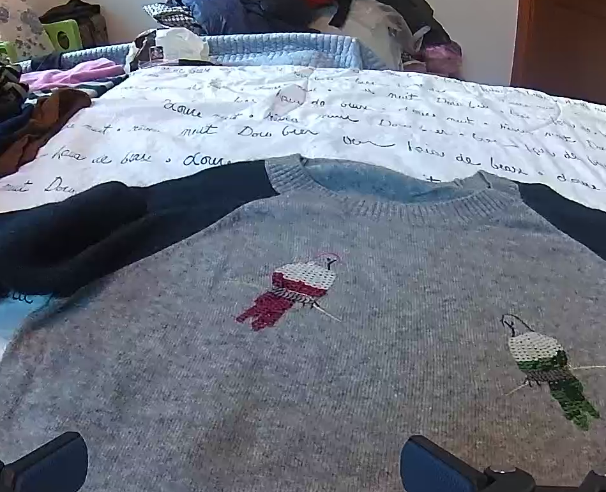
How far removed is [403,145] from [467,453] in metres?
0.322

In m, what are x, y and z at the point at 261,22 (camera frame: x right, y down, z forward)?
(-0.130, -0.842, 1.642)

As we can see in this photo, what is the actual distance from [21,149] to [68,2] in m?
2.565

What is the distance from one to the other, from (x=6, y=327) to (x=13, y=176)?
0.247m

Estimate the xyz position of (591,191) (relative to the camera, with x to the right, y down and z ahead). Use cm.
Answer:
(27.9, -6.4, 39.9)

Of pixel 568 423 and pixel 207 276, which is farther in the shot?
pixel 207 276

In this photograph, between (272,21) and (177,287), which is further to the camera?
(272,21)

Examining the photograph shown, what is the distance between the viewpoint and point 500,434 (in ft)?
0.608

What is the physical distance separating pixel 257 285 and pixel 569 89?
8.584ft

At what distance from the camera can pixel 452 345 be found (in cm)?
23.2

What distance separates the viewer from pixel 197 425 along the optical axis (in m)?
0.188

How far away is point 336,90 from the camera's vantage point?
614mm

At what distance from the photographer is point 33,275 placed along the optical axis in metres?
0.238

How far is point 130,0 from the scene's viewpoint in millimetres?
2344

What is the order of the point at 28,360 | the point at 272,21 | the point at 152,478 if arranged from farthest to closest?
the point at 272,21 → the point at 28,360 → the point at 152,478

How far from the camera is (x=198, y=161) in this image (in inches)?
16.30

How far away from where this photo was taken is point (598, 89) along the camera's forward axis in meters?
2.176

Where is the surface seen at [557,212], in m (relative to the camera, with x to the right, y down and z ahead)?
(0.204, -0.034, 0.344)

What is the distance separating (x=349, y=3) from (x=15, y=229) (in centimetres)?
197.7

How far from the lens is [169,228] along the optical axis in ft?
1.047

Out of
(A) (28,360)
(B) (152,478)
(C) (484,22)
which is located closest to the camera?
(B) (152,478)

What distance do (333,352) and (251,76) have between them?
0.563 metres

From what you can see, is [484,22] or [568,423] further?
[484,22]
